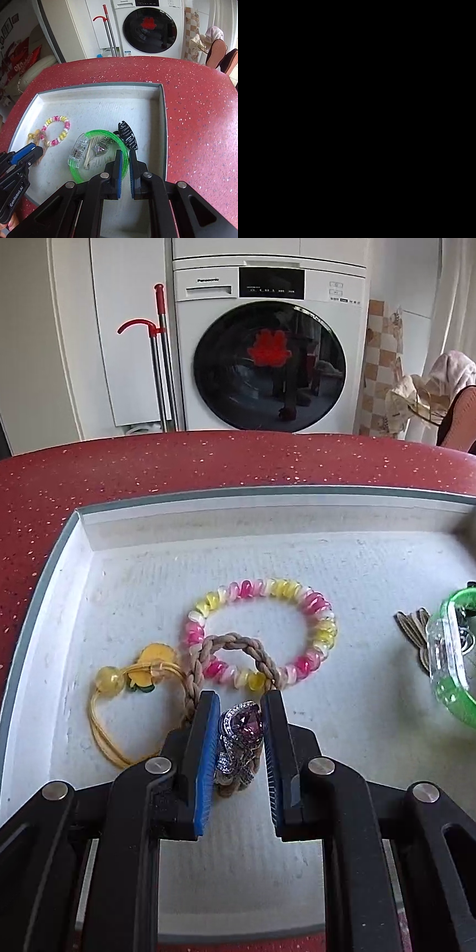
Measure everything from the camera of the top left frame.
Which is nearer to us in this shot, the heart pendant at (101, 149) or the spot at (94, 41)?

Looks like the heart pendant at (101, 149).

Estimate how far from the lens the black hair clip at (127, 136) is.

Depth: 14.1 cm.

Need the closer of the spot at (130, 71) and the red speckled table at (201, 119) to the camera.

It looks like the red speckled table at (201, 119) is nearer.

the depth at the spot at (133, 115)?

That's 17.4 cm.

